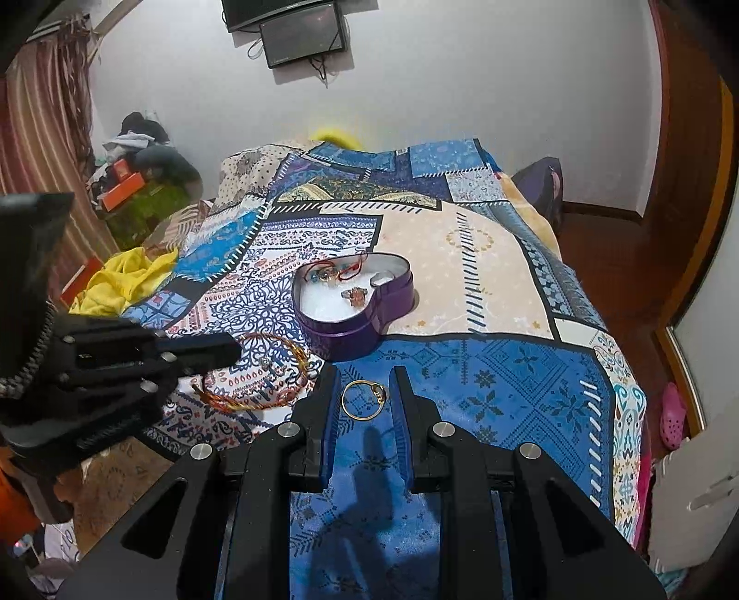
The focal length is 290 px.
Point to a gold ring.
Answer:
[364, 399]

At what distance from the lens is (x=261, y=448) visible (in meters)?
0.07

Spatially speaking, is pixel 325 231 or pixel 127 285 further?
pixel 127 285

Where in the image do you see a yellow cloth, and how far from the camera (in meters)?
(125,277), 0.532 meters

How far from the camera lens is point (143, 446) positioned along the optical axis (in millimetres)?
143

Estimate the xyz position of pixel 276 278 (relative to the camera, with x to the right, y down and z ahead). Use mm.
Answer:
(-87, -29, 291)

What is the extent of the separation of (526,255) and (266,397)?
10.91 inches

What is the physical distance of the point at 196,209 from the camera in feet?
3.29

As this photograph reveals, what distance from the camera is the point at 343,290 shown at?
0.783 feet

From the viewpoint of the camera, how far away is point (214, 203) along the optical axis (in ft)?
2.18

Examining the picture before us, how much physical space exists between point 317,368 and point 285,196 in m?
0.30

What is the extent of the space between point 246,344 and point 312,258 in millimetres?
135

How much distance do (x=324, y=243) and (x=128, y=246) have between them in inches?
70.37

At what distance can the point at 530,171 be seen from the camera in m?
1.13

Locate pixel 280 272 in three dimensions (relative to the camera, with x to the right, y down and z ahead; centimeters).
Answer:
(-8.9, -3.7, 31.2)

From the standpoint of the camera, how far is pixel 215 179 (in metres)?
1.52

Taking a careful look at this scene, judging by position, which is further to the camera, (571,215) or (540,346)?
(571,215)

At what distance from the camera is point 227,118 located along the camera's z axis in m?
1.24

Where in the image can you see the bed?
(485,259)

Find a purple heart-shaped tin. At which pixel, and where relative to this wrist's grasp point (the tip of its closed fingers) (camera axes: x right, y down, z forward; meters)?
(356,333), offset (-0.003, -0.018, 0.056)

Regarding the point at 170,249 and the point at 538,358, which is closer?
the point at 538,358
